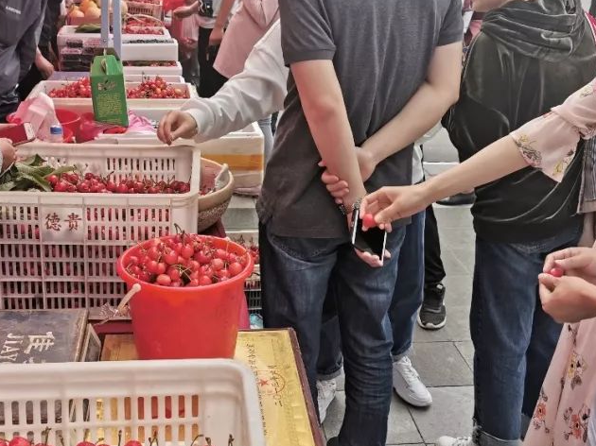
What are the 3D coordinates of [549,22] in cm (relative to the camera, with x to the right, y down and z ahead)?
(81, -65, 238)

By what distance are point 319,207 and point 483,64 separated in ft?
2.51

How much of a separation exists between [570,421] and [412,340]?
2.12 metres

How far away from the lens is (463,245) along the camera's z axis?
4.96 m

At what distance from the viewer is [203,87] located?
6696 millimetres

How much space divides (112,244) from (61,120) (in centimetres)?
110

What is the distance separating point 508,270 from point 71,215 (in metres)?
1.49

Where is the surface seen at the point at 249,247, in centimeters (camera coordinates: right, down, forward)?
(-23, 11, 352)

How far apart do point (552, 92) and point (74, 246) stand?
1.57m

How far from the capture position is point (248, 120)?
239 centimetres

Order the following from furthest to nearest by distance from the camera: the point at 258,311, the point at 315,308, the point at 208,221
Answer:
the point at 258,311 > the point at 208,221 > the point at 315,308

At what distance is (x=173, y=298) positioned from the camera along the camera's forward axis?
161 cm

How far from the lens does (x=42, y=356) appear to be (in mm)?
1548

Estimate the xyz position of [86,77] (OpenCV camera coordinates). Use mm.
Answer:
(-1178, -809, 4055)

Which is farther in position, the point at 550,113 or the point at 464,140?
the point at 464,140

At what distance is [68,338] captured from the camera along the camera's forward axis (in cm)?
163

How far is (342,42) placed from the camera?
2.07m

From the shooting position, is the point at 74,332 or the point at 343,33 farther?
the point at 343,33

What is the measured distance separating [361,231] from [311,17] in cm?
63

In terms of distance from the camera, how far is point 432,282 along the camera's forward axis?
4.08 m

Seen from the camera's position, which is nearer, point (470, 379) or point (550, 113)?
point (550, 113)

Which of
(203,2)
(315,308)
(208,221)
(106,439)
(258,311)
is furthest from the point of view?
(203,2)

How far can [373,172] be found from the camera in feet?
7.44
